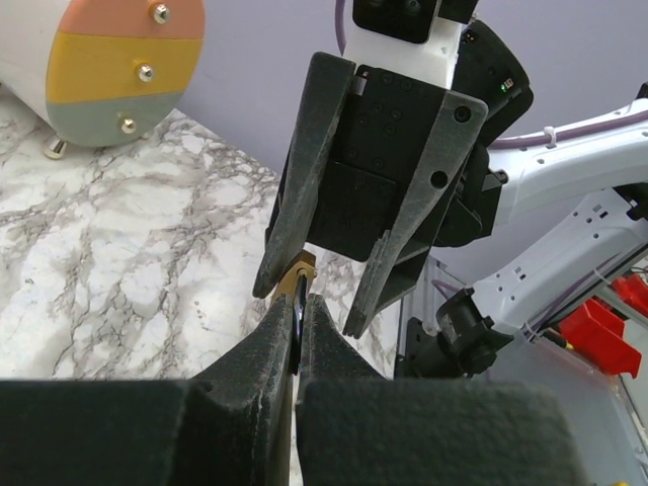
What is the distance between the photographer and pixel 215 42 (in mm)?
743

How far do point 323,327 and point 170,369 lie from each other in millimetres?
373

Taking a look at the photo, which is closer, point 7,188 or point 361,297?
point 361,297

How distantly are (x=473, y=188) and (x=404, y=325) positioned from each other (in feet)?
1.30

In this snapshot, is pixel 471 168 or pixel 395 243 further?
pixel 471 168

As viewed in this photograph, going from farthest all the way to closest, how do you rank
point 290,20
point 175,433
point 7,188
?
point 290,20 → point 7,188 → point 175,433

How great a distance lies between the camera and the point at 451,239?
0.34 m

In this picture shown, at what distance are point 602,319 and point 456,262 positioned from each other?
42.2cm

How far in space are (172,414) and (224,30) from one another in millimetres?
804

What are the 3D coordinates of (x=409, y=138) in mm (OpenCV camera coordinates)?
(42, -51, 216)

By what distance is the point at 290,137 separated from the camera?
808mm

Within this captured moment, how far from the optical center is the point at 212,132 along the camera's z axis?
0.83 meters

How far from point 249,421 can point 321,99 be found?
18.5 cm

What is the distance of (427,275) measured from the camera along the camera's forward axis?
835 mm

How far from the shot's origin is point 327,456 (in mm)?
31

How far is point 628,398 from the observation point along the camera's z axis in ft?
3.04

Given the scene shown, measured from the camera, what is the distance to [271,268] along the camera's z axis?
180mm

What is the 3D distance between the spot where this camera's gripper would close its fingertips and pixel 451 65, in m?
0.15

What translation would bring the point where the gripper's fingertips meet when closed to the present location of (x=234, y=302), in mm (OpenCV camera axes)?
(-103, 53, 391)

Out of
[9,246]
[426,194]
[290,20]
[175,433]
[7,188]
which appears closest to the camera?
[175,433]

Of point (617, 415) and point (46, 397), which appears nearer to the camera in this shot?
point (46, 397)

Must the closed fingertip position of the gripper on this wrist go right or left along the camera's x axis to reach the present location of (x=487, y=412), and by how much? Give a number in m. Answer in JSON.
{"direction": "right", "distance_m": 0.020}

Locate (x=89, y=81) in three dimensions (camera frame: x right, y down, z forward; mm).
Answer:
(-264, -181, 490)

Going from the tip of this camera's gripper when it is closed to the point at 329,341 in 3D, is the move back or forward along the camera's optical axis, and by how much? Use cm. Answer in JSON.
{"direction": "back", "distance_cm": 4.9}

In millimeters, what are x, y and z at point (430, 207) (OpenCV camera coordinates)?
(48, -16, 197)

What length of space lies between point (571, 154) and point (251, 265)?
1.322 feet

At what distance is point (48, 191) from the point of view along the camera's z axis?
0.51 meters
